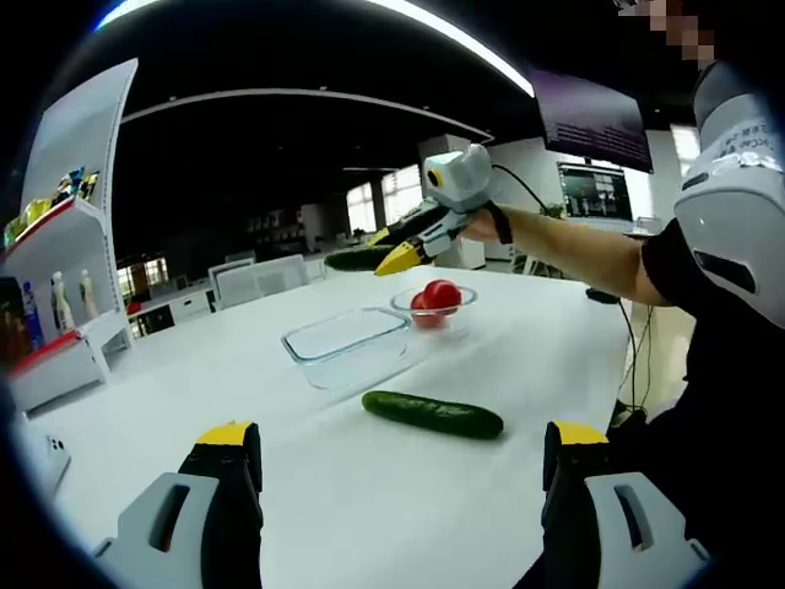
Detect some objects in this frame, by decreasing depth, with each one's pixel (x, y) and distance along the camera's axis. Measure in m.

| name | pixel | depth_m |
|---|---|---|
| white chair | [461, 253] | 4.143 |
| white chair | [315, 269] | 2.537 |
| white chair | [238, 286] | 1.020 |
| black monitor | [589, 192] | 0.718 |
| clear glass bowl | [450, 320] | 0.536 |
| red tomato | [425, 322] | 0.516 |
| red tomato | [443, 293] | 0.431 |
| clear glass container | [364, 346] | 0.355 |

